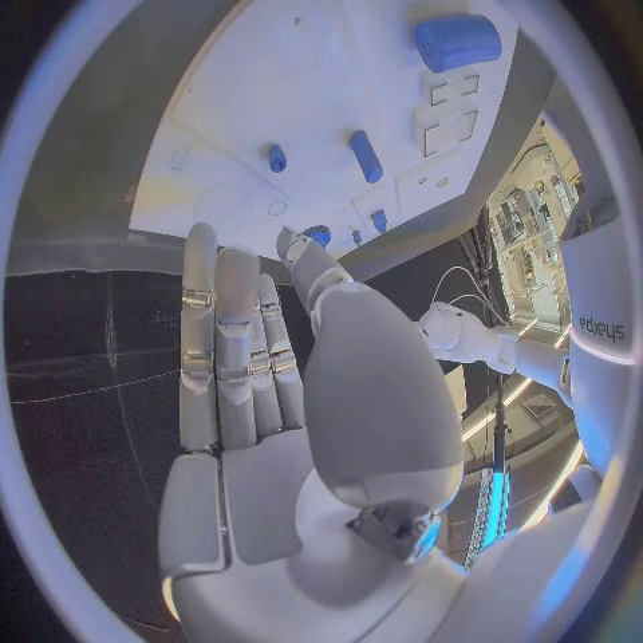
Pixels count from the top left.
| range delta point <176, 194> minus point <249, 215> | -7.4 centimetres |
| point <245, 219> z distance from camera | 19.8 centimetres |
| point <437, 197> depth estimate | 27.0 centimetres |
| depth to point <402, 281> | 78.8 centimetres |
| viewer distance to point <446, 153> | 16.1 centimetres |
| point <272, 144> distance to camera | 12.1 centimetres |
